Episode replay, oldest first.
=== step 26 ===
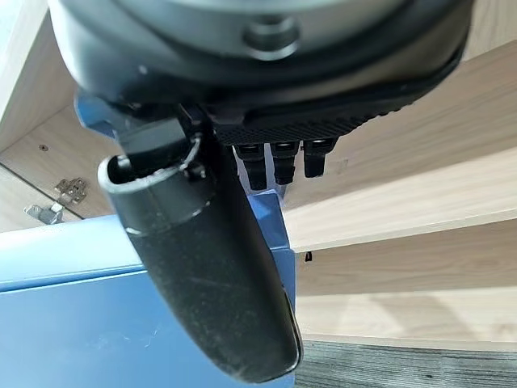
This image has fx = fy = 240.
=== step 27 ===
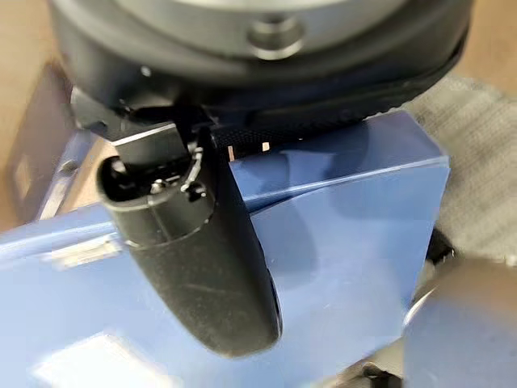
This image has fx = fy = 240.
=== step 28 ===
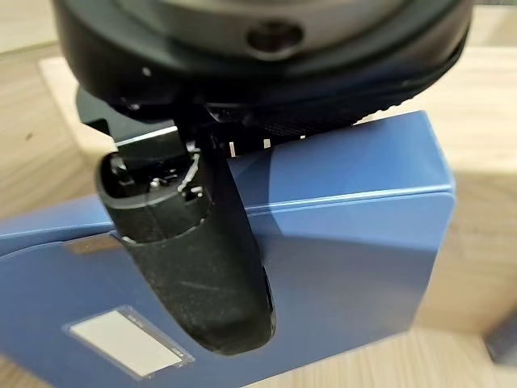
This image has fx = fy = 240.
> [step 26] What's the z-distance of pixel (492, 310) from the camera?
18.1 in
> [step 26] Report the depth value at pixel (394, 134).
15.3 in
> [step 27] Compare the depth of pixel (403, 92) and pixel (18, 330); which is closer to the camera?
pixel (403, 92)
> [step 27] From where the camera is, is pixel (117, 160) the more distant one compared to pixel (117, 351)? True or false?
false
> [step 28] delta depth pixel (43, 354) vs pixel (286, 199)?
2.3 in
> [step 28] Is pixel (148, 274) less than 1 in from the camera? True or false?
false
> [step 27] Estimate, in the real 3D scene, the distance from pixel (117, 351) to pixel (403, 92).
7.2 in
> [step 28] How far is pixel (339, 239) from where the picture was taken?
3.1 in
